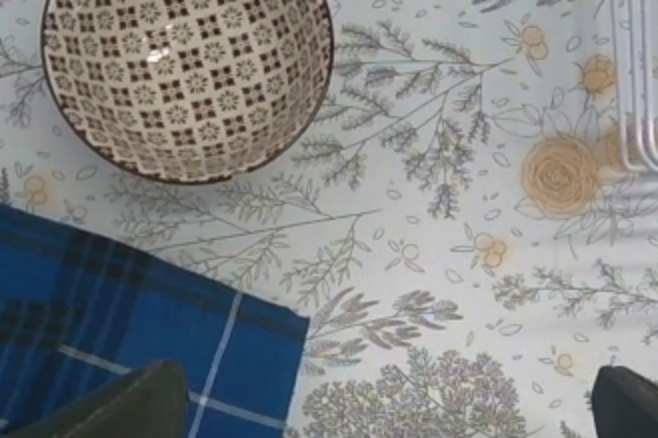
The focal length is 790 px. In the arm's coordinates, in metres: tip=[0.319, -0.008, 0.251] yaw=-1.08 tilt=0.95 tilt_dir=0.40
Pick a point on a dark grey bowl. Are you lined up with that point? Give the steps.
Dark grey bowl: at (187, 41)
Spot straight below the gripper: (331, 354)
Offset right in the picture ~ -0.070 m
Offset up in the picture ~ 0.146 m
Picture right, in the arm's axes = (cos(yaw), sin(yaw)) = (cos(-1.08), sin(-1.08)) = (0.471, -0.882)
Picture up, in the arm's axes = (-sin(yaw), cos(yaw)) = (0.882, 0.471)
Move = offset right * picture right + offset up * picture up = -0.070 * (0.471, -0.882) + 0.146 * (0.882, 0.471) = (0.096, 0.131) m
Target = tip + move = (0.319, -0.008) + (0.096, 0.131) = (0.415, 0.123) m
Distance to move = sqrt(0.096**2 + 0.131**2) = 0.162 m
Lined up (within 0.02 m)? 0.162 >= 0.02, so no
